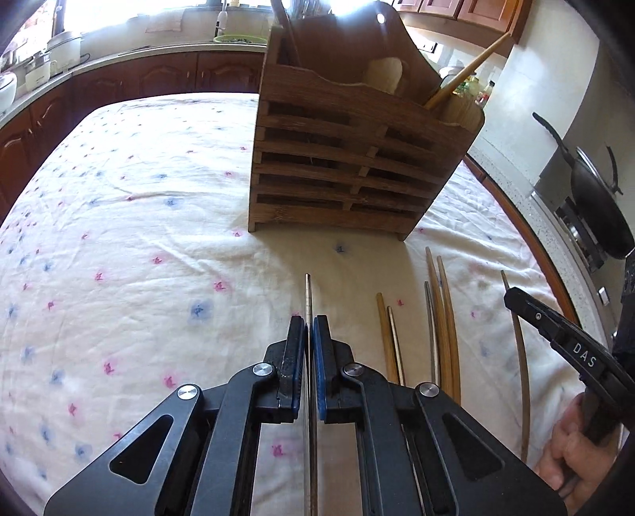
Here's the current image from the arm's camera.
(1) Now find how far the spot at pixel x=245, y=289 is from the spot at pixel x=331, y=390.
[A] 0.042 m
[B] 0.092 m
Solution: [B]
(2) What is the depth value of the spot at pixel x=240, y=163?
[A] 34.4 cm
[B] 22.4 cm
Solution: [B]
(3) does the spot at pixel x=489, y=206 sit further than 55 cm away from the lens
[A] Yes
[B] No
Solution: [B]
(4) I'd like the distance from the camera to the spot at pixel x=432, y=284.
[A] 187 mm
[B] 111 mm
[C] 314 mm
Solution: [A]
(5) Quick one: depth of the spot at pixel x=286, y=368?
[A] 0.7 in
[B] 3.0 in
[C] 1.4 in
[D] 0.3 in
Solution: [B]
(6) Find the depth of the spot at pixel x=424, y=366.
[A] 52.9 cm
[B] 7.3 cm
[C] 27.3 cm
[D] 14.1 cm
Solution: [D]
